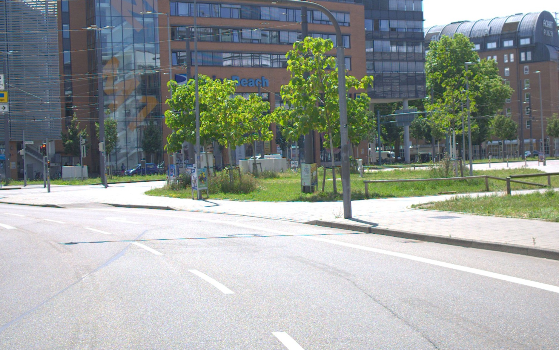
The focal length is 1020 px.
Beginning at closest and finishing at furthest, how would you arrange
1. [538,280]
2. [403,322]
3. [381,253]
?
[403,322], [538,280], [381,253]

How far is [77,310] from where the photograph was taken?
11.2m

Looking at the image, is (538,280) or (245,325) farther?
(538,280)

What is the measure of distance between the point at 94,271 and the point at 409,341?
741cm

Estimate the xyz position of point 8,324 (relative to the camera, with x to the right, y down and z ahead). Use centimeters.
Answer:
(-274, 149, 1032)

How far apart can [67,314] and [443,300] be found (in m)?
4.14

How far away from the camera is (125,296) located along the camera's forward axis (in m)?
12.3

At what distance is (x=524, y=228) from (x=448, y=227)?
199 centimetres

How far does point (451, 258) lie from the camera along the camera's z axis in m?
16.8

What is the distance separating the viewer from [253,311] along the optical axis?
10.9 meters

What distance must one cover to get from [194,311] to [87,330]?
1623mm

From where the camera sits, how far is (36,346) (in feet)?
29.3

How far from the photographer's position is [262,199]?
38795 millimetres

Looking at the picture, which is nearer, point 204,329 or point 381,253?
point 204,329

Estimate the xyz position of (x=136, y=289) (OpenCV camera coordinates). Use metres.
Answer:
(-1.81, 1.43, 12.94)

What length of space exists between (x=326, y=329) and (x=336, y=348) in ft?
3.30

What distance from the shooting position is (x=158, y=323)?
10260mm

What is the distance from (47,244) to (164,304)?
1025 cm

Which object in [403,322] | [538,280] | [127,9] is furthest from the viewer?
[127,9]

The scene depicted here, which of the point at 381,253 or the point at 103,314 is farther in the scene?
the point at 381,253

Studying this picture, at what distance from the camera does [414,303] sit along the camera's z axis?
11.4 m

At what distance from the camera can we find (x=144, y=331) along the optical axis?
9712 millimetres

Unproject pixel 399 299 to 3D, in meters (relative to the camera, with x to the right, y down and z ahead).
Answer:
(1.37, 1.40, 11.68)
